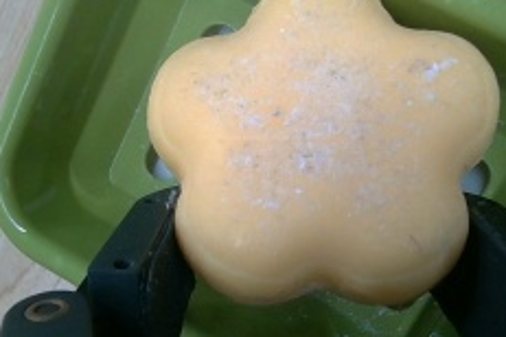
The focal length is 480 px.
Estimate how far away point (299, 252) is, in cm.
7.3
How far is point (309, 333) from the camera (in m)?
0.121
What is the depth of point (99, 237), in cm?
10.6
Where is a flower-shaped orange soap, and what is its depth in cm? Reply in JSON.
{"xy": [325, 110], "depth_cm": 7.1}
